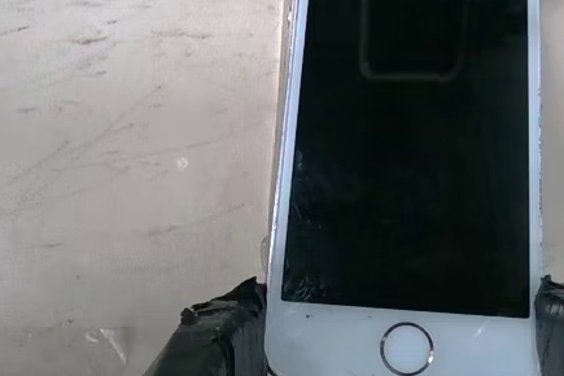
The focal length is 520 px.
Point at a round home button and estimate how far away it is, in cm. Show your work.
Location: (406, 345)
Endpoints: (380, 350), (433, 350)
Apparent size = 433 - 380 = 53 px
True size ≈ 1.0 cm
Distance from the camera = focal length · true size / apparent size = 520 · 1.0 / 53 = 9.8 cm
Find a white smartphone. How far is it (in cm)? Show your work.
Location: (403, 267)
Endpoints: (277, 167), (539, 176)
Apparent size = √((539 - 277)² + (176 - 167)²) = 262 px
True size ≈ 5.3 cm
Distance from the camera = focal length · true size / apparent size = 520 · 5.3 / 262 = 10.5 cm
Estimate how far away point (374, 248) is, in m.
0.101
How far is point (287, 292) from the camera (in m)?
0.099
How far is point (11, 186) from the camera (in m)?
0.111
